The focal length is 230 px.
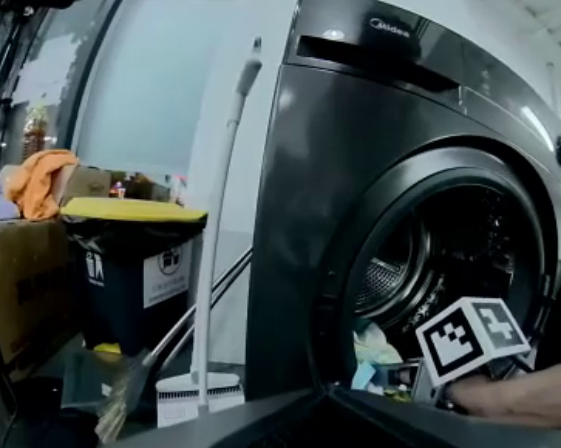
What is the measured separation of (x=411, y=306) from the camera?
665mm

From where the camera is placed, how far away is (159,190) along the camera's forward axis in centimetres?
141.2

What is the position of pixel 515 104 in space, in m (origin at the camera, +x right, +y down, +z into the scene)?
(0.306, -0.186, 0.218)

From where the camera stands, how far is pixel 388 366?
233 millimetres

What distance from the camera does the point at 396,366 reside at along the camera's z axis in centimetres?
22.3

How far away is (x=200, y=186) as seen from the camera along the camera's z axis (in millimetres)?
945

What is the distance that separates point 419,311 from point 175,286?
2.747 feet

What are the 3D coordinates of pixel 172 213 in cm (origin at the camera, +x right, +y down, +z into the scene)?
(-34.1, -3.8, 73.6)

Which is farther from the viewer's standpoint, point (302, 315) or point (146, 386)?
point (146, 386)

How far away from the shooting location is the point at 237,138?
3.172 ft

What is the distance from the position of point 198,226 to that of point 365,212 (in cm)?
70.8

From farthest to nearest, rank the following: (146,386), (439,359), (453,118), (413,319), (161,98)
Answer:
(161,98) > (413,319) > (146,386) > (453,118) > (439,359)

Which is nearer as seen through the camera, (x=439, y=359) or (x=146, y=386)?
(x=439, y=359)

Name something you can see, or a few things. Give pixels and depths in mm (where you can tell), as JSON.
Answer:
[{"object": "cardboard box", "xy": [25, 298]}, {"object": "black bin", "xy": [132, 277], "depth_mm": 628}]

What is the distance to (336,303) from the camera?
237mm

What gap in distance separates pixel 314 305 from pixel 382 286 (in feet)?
1.89

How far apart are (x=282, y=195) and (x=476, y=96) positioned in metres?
0.27

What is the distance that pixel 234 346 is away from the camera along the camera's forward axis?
2.582ft
